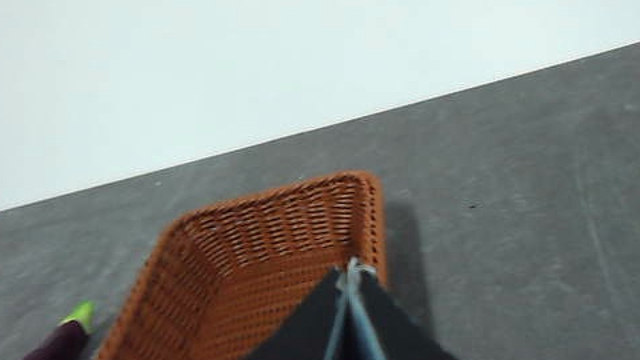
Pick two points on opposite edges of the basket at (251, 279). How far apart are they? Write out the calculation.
Actual size ≈ 22.5 cm
Edge pixels: (96, 356), (380, 194)
Size in pixels = √((380 - 96)² + (356 - 194)²) = 327 px
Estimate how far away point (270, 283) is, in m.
0.49
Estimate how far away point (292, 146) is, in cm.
76.3
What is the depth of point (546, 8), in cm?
72.1
